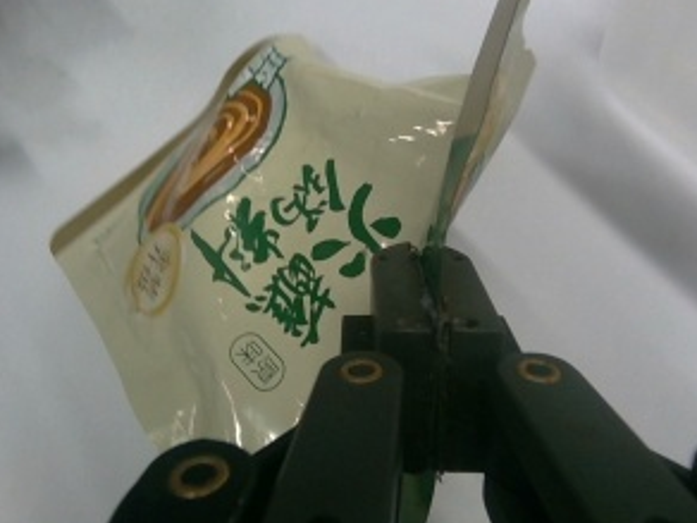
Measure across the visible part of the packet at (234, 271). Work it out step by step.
Real size ≈ 15.8 cm
Edge pixels: (122, 378), (439, 77)
Size in the image = √((439 − 122)² + (378 − 77)²) = 437 px
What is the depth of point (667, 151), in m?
0.180
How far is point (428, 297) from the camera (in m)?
0.095
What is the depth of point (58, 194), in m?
0.201
